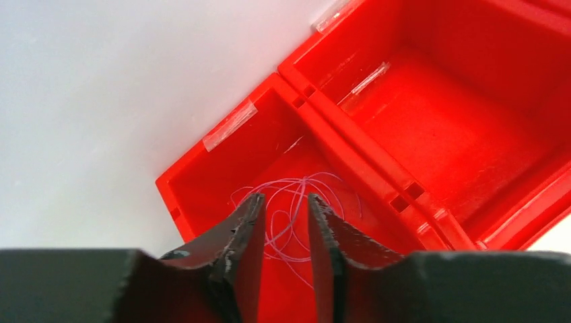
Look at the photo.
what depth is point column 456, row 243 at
13.5 cm
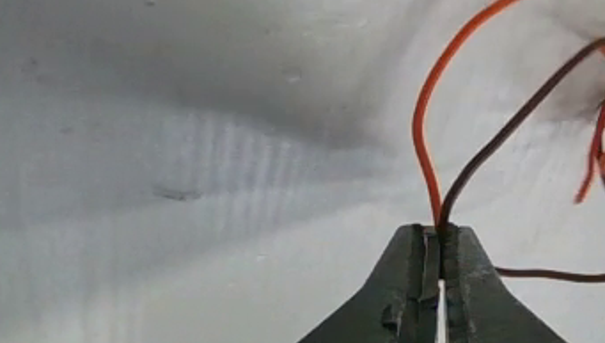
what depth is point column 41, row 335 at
15.5 cm
